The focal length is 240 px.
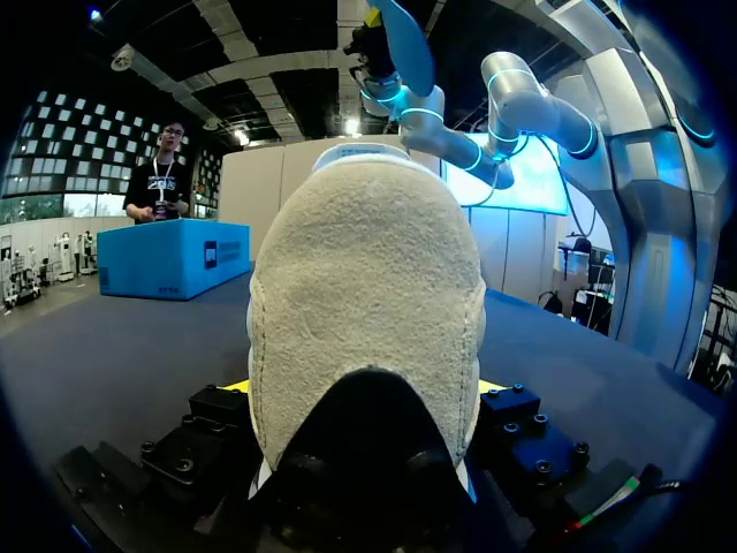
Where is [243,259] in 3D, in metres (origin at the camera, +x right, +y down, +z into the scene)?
(-0.348, -0.063, 0.626)

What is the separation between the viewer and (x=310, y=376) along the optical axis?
2.50 inches

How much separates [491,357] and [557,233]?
3.061 meters

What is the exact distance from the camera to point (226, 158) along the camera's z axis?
7.310ft

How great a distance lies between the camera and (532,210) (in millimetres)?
1510

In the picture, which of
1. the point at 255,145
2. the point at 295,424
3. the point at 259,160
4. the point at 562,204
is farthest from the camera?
the point at 255,145

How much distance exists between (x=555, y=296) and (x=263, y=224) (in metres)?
3.253

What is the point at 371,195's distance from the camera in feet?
0.222

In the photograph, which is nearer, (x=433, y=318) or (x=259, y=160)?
(x=433, y=318)

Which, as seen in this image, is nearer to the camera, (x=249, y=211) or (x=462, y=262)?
(x=462, y=262)

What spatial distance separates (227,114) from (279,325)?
20.138ft

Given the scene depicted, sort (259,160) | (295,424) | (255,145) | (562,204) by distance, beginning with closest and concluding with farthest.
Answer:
1. (295,424)
2. (562,204)
3. (259,160)
4. (255,145)

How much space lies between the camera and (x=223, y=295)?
0.396 m

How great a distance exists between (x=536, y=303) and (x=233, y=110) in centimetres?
639.5

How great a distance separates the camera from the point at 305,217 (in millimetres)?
70

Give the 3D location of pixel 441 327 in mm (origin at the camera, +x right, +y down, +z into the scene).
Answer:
(21, 13, 67)

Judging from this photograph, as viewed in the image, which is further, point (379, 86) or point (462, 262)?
point (379, 86)

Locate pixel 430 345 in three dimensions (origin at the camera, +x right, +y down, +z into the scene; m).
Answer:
(0.018, 0.018, 0.065)

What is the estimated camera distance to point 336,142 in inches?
84.47

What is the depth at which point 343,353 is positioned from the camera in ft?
0.211

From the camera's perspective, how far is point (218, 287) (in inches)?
17.89

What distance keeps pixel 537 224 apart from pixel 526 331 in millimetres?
2537

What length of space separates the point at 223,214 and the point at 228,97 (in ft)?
10.553
